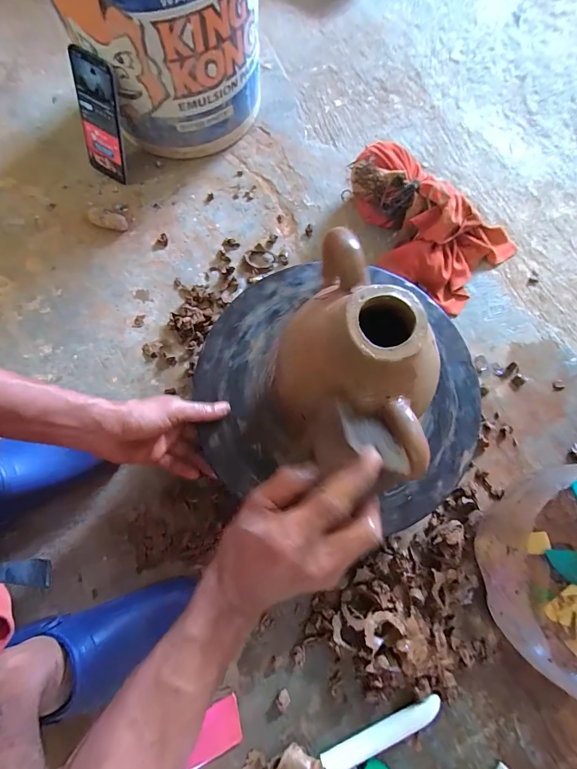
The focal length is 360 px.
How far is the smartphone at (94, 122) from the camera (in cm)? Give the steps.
Opposite edges: (88, 51), (113, 179)
Actual size parallel to the image plane ~ 19.8 cm
Apparent size = sqrt((113 - 88)**2 + (179 - 51)**2) = 130 px
Depth = focal length * actual size / apparent size = 360 * 19.8 / 130 = 54.8 cm
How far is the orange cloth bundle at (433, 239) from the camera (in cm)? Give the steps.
Opposite edges: (358, 155), (497, 266)
Actual size parallel to the image plane ~ 27.5 cm
Apparent size = sqrt((497 - 358)**2 + (266 - 155)**2) = 178 px
Depth = focal length * actual size / apparent size = 360 * 27.5 / 178 = 55.6 cm
